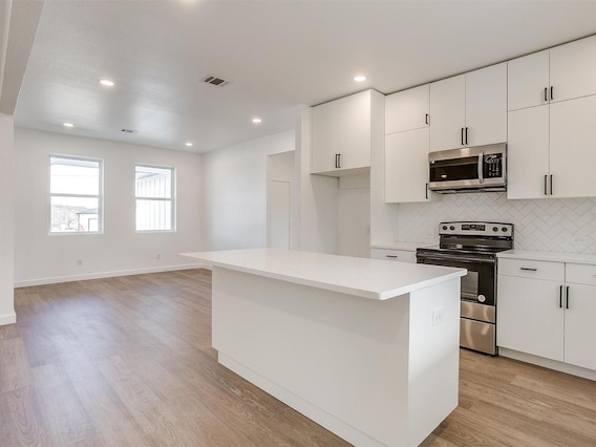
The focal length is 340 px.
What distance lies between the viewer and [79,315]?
4405 mm

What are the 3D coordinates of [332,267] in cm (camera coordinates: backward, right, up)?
(-214, 22, -28)

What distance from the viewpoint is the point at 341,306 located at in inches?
74.2

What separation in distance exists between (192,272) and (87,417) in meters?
5.57

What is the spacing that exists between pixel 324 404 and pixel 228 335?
1.10 metres

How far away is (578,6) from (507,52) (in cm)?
67

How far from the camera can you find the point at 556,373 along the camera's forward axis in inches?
105

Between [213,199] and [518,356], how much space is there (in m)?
6.52

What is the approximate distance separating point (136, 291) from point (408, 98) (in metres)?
5.06

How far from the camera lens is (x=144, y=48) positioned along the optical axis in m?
3.00

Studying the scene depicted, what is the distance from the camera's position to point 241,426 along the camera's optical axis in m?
2.03

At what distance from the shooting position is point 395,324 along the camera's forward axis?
1638 mm

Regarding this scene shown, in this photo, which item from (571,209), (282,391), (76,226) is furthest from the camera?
(76,226)

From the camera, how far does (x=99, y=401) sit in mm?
2348

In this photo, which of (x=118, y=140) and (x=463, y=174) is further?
(x=118, y=140)

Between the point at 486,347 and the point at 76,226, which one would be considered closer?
the point at 486,347

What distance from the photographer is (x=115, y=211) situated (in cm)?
702

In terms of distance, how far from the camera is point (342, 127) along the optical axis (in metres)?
4.04

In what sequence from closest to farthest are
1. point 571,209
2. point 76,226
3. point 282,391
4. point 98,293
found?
point 282,391 → point 571,209 → point 98,293 → point 76,226

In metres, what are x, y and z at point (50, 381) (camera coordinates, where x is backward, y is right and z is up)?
(-2.65, -1.87, -1.20)

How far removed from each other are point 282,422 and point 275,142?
4.92 metres

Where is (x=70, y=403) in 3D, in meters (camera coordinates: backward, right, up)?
(-2.33, -1.52, -1.21)

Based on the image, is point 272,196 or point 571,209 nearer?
point 571,209
